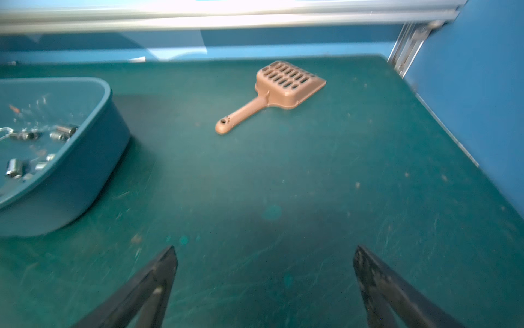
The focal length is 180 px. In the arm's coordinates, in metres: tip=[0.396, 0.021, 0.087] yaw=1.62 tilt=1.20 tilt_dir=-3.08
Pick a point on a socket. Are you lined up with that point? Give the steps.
Socket: pixel (65, 130)
Where the gripper would land if it went straight down: (268, 291)
Error right in the picture ≈ -0.289 m
Error up in the picture ≈ 0.176 m
Picture right, in the arm's axes = (cos(yaw), sin(yaw)) = (cos(1.62), sin(1.62)) = (-0.049, 0.999)
Picture up, in the arm's axes = (-sin(yaw), cos(yaw)) = (-0.999, -0.049)
Move = error right * picture right + error up * picture up = -0.289 * (-0.049, 0.999) + 0.176 * (-0.999, -0.049) = (-0.162, -0.297) m
New position = tip + move = (0.396, 0.021) + (-0.162, -0.297) = (0.234, -0.276) m
Distance to move = sqrt((-0.162)^2 + (-0.297)^2) = 0.338 m
Lined up (within 0.02 m)? 0.338 >= 0.02, so no
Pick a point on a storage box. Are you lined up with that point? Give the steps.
Storage box: pixel (85, 175)
Where the gripper would land if it went straight down: (268, 291)
Error right in the picture ≈ -0.181 m
Error up in the picture ≈ 0.083 m
Picture right, in the arm's axes = (cos(yaw), sin(yaw)) = (cos(1.62), sin(1.62)) = (-0.049, 0.999)
Picture up, in the arm's axes = (-sin(yaw), cos(yaw)) = (-0.999, -0.049)
Move = error right * picture right + error up * picture up = -0.181 * (-0.049, 0.999) + 0.083 * (-0.999, -0.049) = (-0.074, -0.185) m
New position = tip + move = (0.396, 0.021) + (-0.074, -0.185) = (0.322, -0.164) m
Distance to move = sqrt((-0.074)^2 + (-0.185)^2) = 0.199 m
Lined up (within 0.02 m)? 0.199 >= 0.02, so no
